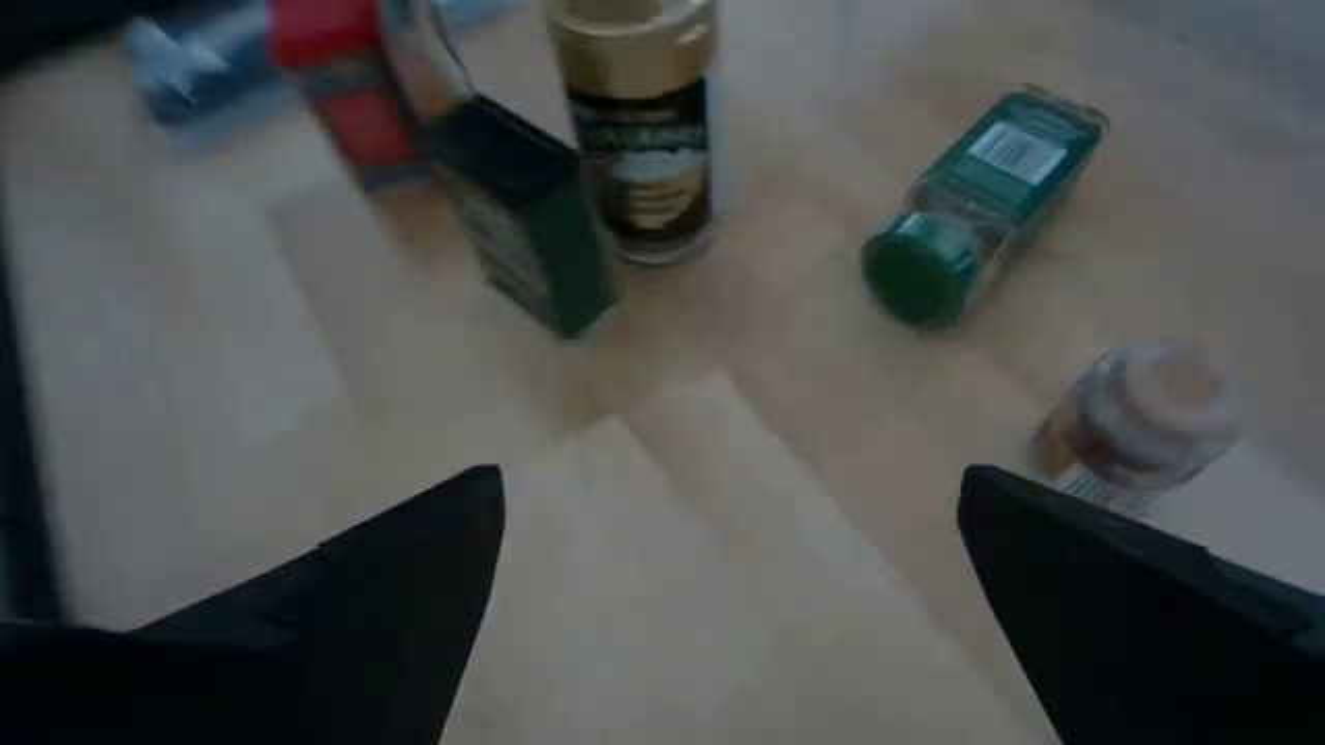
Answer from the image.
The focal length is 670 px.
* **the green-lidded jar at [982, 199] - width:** 1.8 inches
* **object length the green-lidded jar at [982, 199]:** 4.4 inches
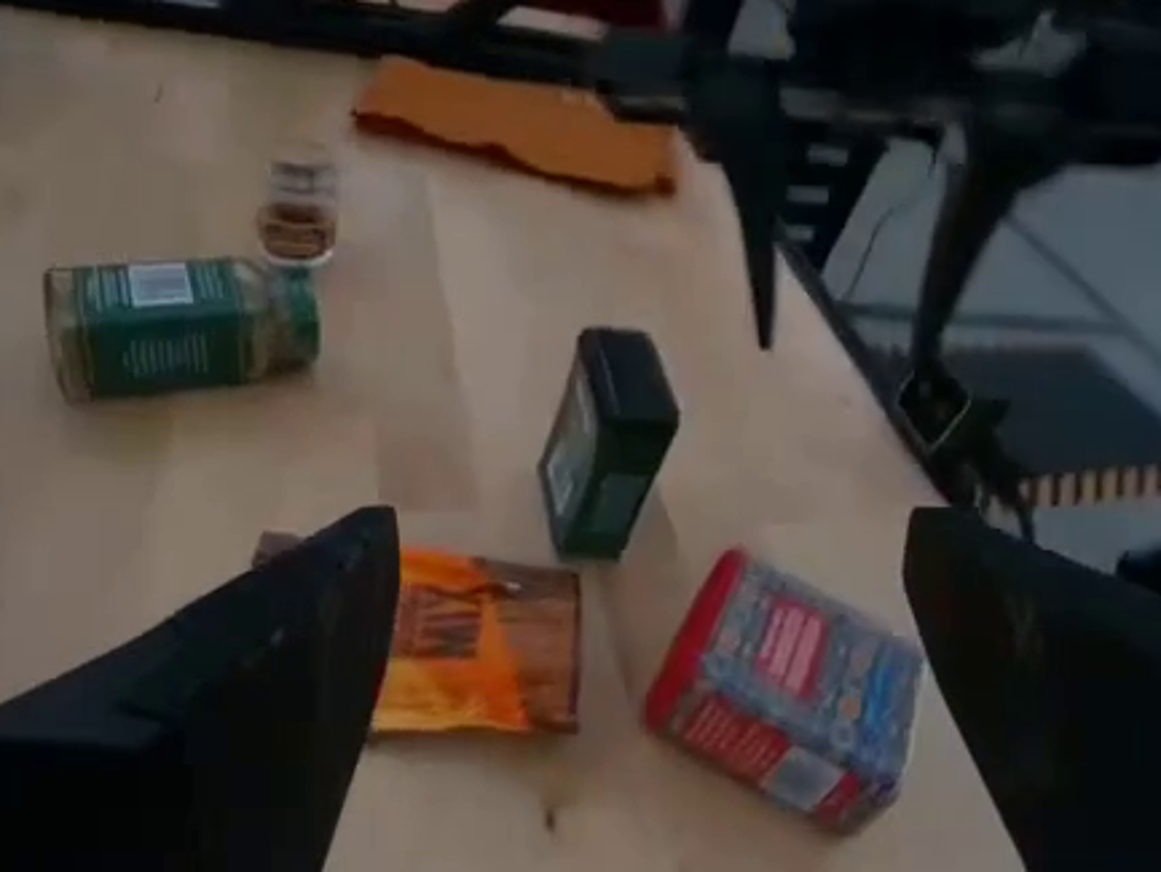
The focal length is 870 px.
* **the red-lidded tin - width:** 3.2 inches
